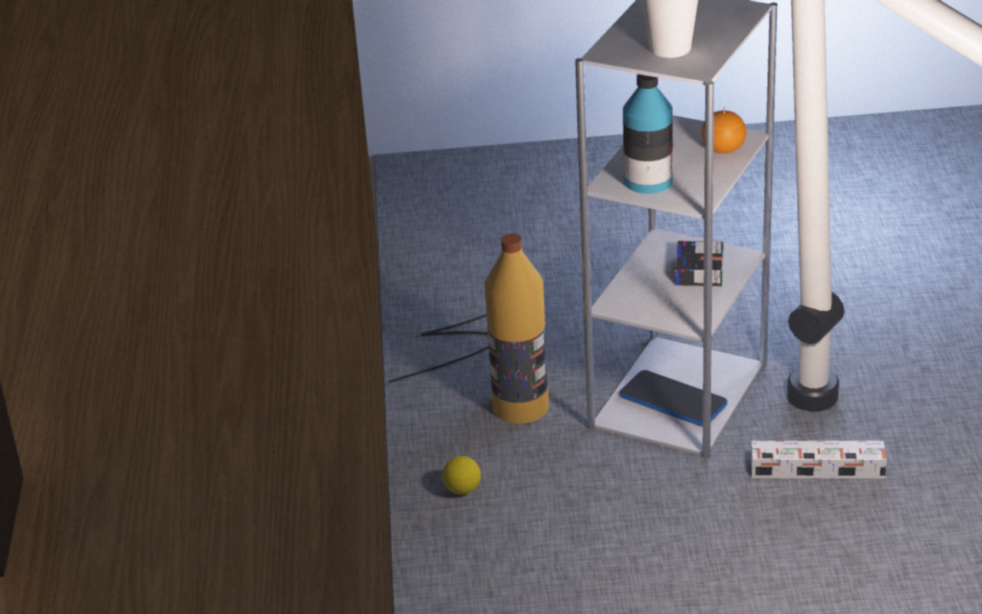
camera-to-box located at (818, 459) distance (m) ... 2.90
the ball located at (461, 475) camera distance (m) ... 2.89
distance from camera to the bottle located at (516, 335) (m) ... 2.97
